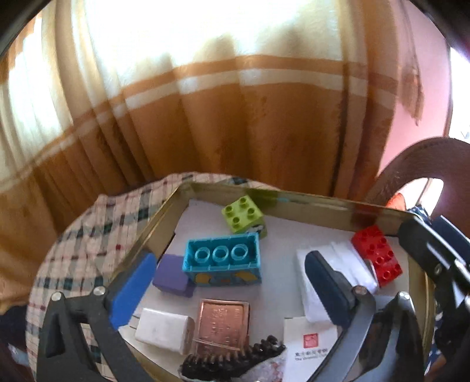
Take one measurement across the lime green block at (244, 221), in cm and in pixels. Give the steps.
Physical size ≈ 3.2 cm
Opposite edges: (230, 229), (261, 212)
Size in the image = √((261 − 230)² + (229 − 212)²) = 35 px
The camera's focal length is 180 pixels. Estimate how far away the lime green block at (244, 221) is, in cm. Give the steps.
Distance from the camera = focal length × physical size / size in the image = 180 × 3.2 / 35 = 16.5 cm
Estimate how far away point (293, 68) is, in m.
0.309
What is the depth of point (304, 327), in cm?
9.8
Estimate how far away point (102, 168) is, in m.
0.506
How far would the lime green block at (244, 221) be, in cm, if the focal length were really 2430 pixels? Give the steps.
Distance from the camera = focal length × physical size / size in the image = 2430 × 3.2 / 35 = 222.2 cm
